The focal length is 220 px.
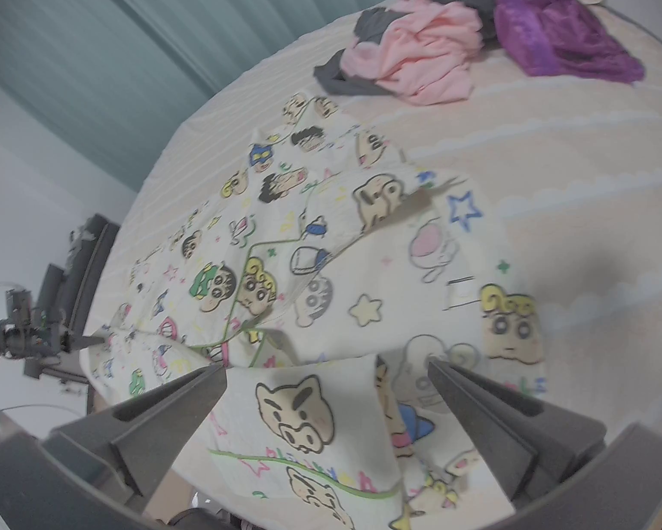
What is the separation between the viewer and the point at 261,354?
146mm

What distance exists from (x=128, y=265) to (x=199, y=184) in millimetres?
312

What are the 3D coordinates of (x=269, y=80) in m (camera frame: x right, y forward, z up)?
(-0.180, 0.532, 0.553)

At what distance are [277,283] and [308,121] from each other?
0.222 m

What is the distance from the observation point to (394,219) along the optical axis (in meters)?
0.168

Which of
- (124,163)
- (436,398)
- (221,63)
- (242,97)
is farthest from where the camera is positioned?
(124,163)

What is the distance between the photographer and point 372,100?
249 mm

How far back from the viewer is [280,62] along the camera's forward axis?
2.002ft

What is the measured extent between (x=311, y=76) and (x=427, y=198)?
434 mm

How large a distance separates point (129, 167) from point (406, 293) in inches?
101.74

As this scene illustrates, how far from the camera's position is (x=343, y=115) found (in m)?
0.245

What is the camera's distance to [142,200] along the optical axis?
27.39 inches

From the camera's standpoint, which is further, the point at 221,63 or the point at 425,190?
the point at 221,63

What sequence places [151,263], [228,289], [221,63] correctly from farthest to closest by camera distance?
[221,63]
[151,263]
[228,289]

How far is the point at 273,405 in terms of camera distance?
104 millimetres

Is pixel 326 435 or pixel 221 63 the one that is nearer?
pixel 326 435

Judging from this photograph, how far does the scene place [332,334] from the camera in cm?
15.6

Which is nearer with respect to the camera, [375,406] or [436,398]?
[375,406]

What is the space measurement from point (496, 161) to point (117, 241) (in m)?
1.130

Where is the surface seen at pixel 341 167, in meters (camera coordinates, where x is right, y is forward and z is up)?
(0.010, 0.196, 0.090)

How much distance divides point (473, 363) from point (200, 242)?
1.058 feet

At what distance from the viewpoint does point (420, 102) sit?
0.654 ft

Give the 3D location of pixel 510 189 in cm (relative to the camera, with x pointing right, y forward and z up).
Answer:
(13.2, 13.2, 5.4)
